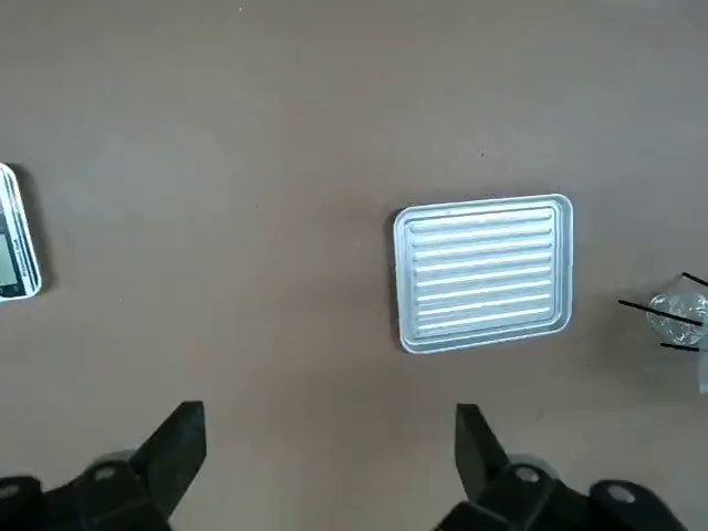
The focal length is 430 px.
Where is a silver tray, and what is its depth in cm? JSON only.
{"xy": [485, 266], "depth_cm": 58.6}
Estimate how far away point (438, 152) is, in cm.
54.8
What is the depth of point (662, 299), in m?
0.653
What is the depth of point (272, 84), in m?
0.496
